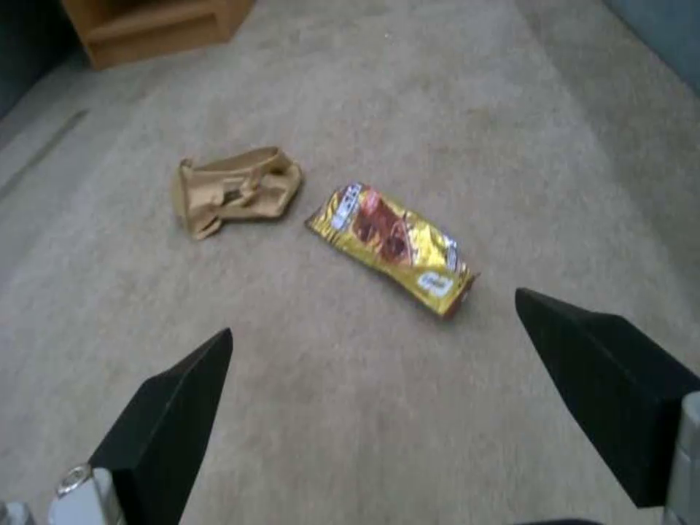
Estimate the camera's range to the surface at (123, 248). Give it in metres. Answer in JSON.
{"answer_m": 0.473}

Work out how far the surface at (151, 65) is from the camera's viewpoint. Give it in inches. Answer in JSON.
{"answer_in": 35.2}

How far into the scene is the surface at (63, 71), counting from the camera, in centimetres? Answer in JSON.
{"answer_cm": 100.9}

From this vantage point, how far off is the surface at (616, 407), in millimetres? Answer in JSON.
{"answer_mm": 85}

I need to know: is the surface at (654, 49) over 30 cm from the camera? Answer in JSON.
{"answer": true}

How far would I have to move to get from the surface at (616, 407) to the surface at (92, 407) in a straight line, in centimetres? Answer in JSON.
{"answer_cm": 40.6}

